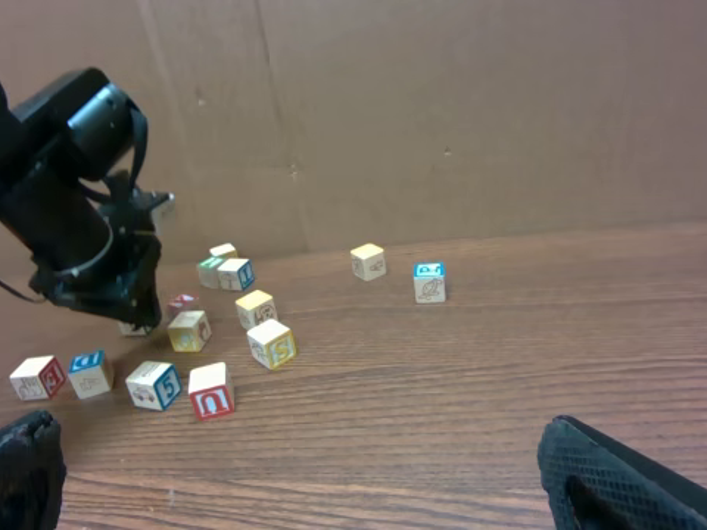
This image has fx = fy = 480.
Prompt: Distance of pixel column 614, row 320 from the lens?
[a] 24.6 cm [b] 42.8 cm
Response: [b]

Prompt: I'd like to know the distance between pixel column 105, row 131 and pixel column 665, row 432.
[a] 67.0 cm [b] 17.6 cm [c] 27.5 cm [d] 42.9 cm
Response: [d]

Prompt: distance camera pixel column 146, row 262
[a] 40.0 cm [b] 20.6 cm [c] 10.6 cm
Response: [a]

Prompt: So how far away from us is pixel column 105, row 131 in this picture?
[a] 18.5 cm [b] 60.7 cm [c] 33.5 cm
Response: [c]

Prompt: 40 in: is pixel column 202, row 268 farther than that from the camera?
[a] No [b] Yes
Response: [a]

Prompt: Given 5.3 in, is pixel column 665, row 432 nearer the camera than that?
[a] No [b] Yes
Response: [a]

